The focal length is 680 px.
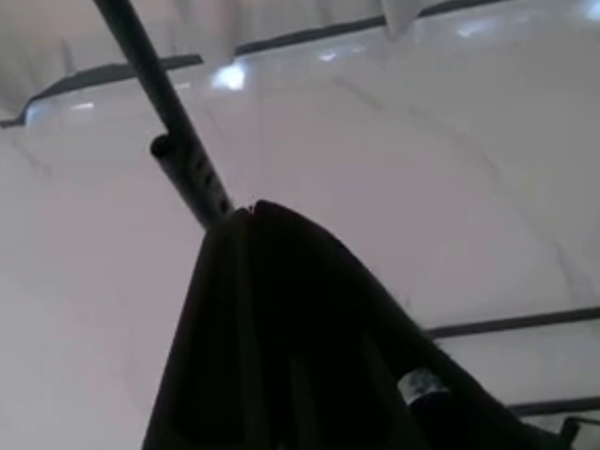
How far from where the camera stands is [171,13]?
1.464 metres

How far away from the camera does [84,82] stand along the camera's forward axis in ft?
5.309

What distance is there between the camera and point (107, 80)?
5.280ft

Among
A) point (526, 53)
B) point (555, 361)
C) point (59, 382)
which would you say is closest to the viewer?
point (555, 361)

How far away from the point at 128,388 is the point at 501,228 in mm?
742

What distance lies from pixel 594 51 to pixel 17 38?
122.9 cm

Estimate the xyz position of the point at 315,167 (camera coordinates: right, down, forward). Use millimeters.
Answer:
(28, -115, 1400)

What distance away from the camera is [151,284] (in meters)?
1.338

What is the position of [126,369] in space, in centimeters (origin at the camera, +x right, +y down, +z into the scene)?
(-33.3, 27.9, 125.4)

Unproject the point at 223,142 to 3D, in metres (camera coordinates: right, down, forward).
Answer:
(-0.168, -0.178, 1.474)

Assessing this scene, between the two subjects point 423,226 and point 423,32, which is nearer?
point 423,226

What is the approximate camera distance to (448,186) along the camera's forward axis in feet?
4.347

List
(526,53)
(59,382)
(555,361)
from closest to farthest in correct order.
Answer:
(555,361) → (59,382) → (526,53)

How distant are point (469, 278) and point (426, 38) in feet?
1.834

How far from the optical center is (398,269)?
125.8 centimetres

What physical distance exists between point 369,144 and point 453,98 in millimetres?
187

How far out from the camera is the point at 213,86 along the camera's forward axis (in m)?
1.557

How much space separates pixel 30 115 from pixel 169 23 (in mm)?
447

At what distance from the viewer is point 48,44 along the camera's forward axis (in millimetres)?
1557

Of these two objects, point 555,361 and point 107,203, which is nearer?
point 555,361

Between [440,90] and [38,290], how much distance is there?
36.76 inches

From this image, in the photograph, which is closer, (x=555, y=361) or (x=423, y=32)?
(x=555, y=361)

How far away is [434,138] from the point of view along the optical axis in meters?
1.381
